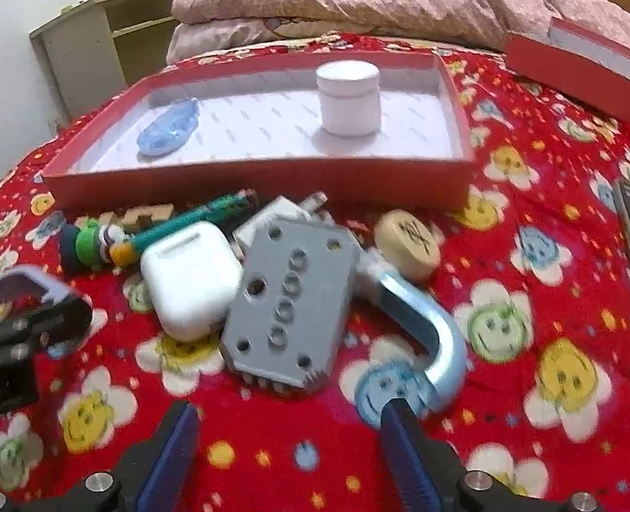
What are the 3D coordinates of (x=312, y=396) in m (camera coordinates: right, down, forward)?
(-0.001, 0.052, 0.135)

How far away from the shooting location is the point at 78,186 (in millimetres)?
225

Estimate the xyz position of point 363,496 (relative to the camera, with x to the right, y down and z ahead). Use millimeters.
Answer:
(17, 78, 107)

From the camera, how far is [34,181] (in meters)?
0.29

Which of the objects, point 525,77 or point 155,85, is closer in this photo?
point 155,85

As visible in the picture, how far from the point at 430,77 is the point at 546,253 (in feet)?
0.65

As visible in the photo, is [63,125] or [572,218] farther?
[63,125]

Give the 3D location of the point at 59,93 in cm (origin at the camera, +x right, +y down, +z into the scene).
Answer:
(-106.2, -74.5, 126.7)

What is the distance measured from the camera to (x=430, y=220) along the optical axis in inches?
7.58

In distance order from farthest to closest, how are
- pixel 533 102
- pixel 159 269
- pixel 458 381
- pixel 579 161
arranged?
pixel 533 102 → pixel 579 161 → pixel 159 269 → pixel 458 381

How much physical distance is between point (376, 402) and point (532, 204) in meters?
0.15

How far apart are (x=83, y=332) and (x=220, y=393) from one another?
0.255ft

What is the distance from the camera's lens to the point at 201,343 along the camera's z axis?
0.506 feet

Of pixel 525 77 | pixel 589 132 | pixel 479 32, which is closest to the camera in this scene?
pixel 589 132

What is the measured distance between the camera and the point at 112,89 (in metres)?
1.24

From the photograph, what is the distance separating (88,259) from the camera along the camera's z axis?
0.19 meters

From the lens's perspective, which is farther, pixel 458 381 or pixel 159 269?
pixel 159 269

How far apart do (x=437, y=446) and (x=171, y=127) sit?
0.28 metres

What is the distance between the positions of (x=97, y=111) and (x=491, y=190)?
471mm

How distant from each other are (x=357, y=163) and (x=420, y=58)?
0.18 meters

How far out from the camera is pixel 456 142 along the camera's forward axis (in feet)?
0.72

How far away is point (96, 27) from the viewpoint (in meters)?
1.06

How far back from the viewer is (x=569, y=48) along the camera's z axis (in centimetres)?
40.4
